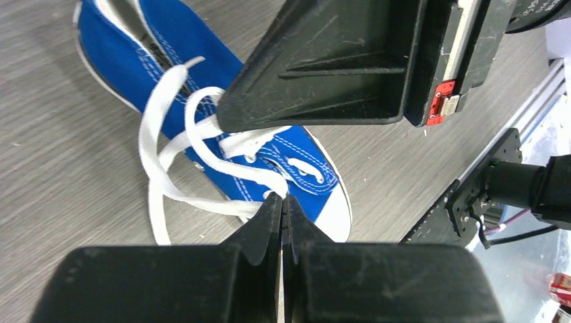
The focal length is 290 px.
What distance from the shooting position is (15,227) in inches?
6.65

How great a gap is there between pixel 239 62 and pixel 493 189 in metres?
0.412

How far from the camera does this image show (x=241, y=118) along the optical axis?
0.127 meters

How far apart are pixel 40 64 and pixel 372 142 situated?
27.8 cm

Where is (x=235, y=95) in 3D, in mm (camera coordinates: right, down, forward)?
(-21, -28, 120)

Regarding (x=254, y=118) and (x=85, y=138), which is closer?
(x=254, y=118)

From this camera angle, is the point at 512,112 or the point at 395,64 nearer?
the point at 395,64

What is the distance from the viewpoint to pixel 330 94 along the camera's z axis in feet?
0.424

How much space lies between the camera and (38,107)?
16.7 centimetres

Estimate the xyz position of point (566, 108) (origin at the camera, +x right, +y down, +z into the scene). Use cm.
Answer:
(56.3, -10.9, 57.8)

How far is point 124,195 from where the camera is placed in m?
0.196

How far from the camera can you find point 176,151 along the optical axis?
15.7cm

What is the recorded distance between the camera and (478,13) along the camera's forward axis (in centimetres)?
9.3

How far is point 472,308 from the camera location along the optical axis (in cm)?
3.0

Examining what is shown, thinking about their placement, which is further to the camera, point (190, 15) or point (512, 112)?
point (512, 112)

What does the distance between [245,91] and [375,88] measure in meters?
0.059

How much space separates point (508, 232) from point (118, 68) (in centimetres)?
61.8
